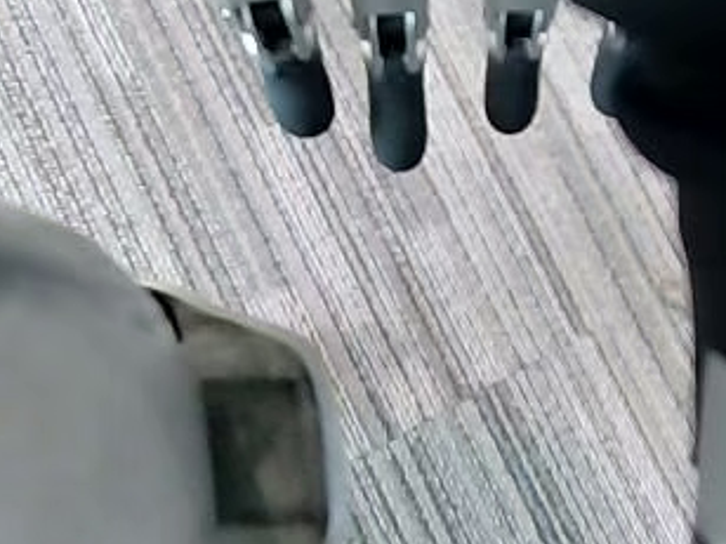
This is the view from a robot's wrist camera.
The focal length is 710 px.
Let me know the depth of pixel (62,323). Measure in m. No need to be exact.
About 0.12m.
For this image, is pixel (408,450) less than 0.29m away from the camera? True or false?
False.
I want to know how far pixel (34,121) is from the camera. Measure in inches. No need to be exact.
About 16in.
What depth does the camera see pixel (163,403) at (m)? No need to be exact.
About 0.10m.
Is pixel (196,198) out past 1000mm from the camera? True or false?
False.
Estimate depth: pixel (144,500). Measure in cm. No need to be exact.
About 12cm.
